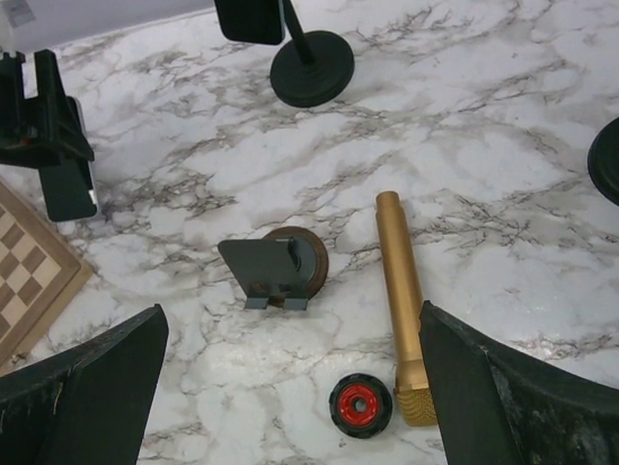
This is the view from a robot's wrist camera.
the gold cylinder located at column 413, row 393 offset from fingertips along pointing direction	0.08 m
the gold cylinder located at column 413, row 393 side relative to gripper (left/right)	Right
